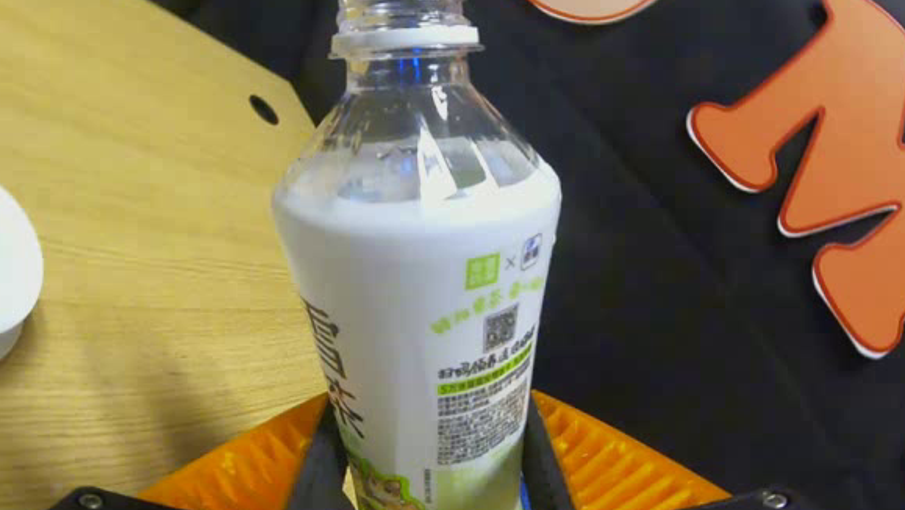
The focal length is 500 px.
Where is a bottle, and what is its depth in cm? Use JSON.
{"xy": [414, 199], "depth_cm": 8.2}
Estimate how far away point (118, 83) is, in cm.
42.7
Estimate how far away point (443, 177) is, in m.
0.085
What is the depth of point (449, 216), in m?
0.081
